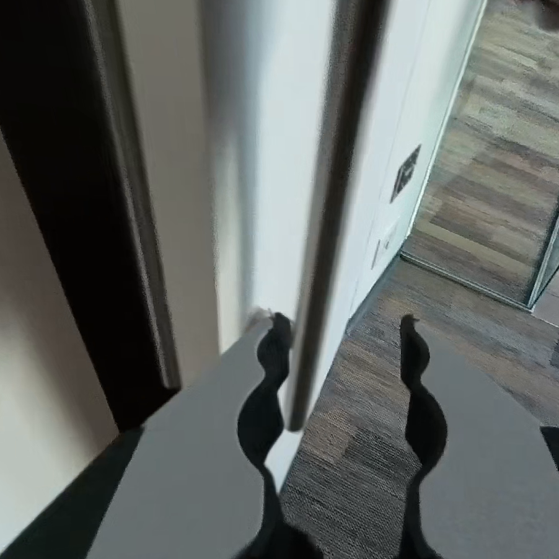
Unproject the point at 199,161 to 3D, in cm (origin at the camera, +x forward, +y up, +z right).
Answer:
(31.4, 6.2, -4.1)

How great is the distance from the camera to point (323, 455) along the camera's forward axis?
1.370 metres

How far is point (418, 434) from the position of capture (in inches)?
3.92

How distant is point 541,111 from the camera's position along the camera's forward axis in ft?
10.172

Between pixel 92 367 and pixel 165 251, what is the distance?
23.0 centimetres

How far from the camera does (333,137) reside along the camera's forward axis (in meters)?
0.333

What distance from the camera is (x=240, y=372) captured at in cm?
11.2

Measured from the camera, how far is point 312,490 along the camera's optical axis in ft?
4.231

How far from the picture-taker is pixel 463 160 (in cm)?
261.4

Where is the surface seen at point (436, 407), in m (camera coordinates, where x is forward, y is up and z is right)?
(0.094, -0.026, 0.032)

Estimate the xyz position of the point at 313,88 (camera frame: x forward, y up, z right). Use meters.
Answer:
(0.408, 0.135, 0.030)

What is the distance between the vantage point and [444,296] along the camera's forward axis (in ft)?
6.166

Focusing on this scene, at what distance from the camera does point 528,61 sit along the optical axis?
363.3 centimetres
